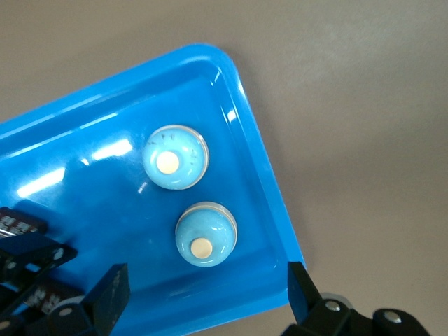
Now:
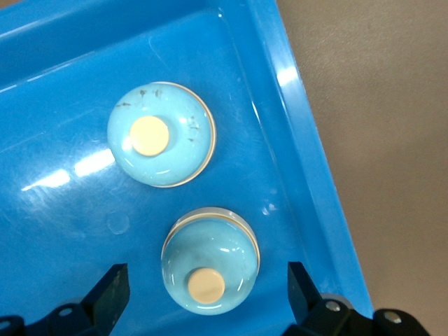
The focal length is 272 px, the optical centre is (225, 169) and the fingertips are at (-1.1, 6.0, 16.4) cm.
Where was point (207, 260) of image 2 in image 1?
[202, 233]
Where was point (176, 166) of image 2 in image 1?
[183, 178]
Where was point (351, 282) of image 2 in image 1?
[290, 245]
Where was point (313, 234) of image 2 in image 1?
[268, 217]
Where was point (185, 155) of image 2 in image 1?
[188, 172]
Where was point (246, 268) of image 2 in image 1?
[226, 238]
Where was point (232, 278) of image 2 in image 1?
[217, 244]
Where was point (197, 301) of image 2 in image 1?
[196, 257]
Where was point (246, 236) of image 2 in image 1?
[227, 219]
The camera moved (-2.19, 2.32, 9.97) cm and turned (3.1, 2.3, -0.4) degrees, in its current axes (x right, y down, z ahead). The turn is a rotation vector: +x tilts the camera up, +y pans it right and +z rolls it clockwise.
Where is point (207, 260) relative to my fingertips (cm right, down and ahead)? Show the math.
Same point in image 1: (202, 233)
Lens distortion: small
With the camera's turn undone = (202, 233) rotated by (-3.1, -2.3, 0.4) degrees = (190, 249)
Disparity in x = 190 - 207 = -17 px
Pixels from centre = 190 - 225 = -35 px
Depth = (focal length × move right - pixels from centre × move ahead) / disparity = (272 × (-2.19) - (-35) × 9.97) / (-17) = (-595.68 - (-348.95)) / (-17) = -246.73 / (-17) = 14.5 cm
Right of the camera = (x - centre x) × depth / focal length = (207 - 225) × 14.5 / 272 = -1.0 cm
Down from the camera = (y - centre y) × depth / focal length = (260 - 169) × 14.5 / 272 = 4.9 cm
From the fingertips = (right, down, depth) - fingertips = (-1.0, 4.9, 14.5) - (-1.1, 6.0, 16.4) = (0.1, -1.1, -1.9) cm
Between the fingers? maybe
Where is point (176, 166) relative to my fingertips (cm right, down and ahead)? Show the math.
Same point in image 1: (183, 178)
Lens distortion: small
With the camera's turn undone = (183, 178) rotated by (-3.1, -2.3, 0.4) degrees = (171, 193)
Disparity in y = 193 - 166 = 27 px
Pixels from centre = 193 - 169 = 24 px
Depth = (focal length × move down - pixels from centre × move ahead) / disparity = (272 × 2.32 - 24 × 9.97) / 27 = (631.04 - 239.28) / 27 = 391.76 / 27 = 14.5 cm
Right of the camera = (x - centre x) × depth / focal length = (176 - 225) × 14.5 / 272 = -2.6 cm
Down from the camera = (y - centre y) × depth / focal length = (166 - 169) × 14.5 / 272 = -0.2 cm
From the fingertips = (right, down, depth) - fingertips = (-2.6, -0.2, 14.5) - (-1.1, 6.0, 16.4) = (-1.5, -6.2, -1.9) cm
Between the fingers? no
